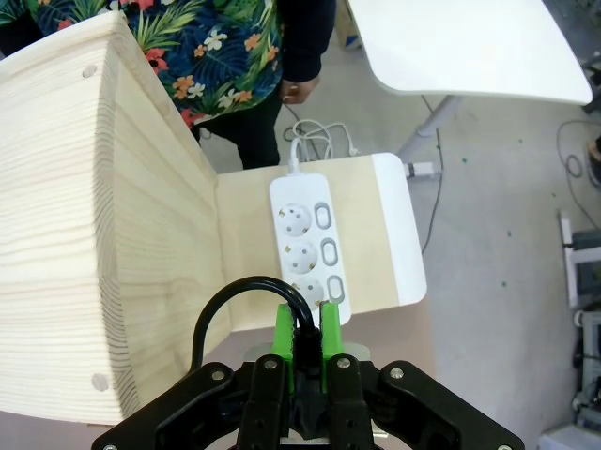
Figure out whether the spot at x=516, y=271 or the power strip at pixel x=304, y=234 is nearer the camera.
The power strip at pixel x=304, y=234
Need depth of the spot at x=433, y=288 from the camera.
54.1 inches
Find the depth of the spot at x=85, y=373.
4.4 inches
